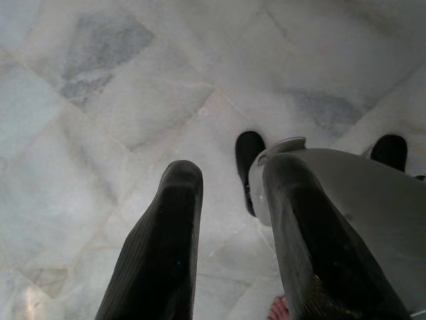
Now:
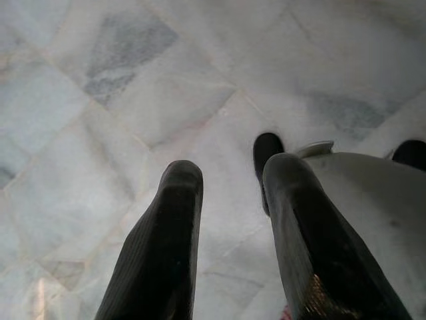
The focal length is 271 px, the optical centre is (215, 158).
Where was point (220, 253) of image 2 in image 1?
[205, 253]
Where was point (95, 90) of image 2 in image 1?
[72, 92]
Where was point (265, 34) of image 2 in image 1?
[242, 32]
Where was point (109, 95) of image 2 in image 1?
[86, 97]
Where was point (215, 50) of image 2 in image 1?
[193, 49]
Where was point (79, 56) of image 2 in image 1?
[54, 58]
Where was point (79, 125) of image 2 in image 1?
[57, 128]
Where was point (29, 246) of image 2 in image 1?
[9, 254]
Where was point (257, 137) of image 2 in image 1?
[239, 135]
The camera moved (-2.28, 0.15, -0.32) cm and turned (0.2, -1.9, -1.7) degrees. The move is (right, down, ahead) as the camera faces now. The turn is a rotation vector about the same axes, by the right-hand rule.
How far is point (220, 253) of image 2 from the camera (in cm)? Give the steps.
In image 1: (205, 253)
Lens distortion: small
Corrected for the turn = (205, 253) rotated by (-0.2, 1.9, 1.7) degrees = (211, 254)
Disparity in x = 211 - 220 = -9 px, too small to triangulate
Depth by eye ≈ 67.4 cm
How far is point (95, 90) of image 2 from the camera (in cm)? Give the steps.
In image 1: (72, 92)
Lens distortion: small
Corrected for the turn = (72, 92) rotated by (-0.2, 1.9, 1.7) degrees = (85, 90)
Disparity in x = 85 - 95 = -10 px
Pixels from centre = 85 - 215 = -130 px
Depth = (focal length * move right - pixels from centre * move ahead) / disparity = (271 * (-2.28) - (-130) * (-0.32)) / (-10) = (-617.88 - 41.6) / (-10) = -659.48 / (-10) = 65.9 cm
